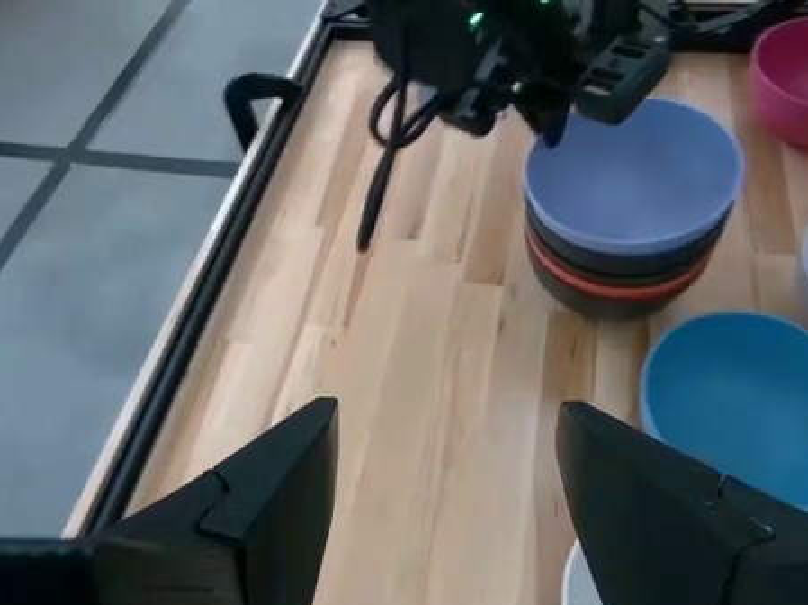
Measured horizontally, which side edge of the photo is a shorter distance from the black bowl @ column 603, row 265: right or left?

right

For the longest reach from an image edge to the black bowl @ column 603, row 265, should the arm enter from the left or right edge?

left

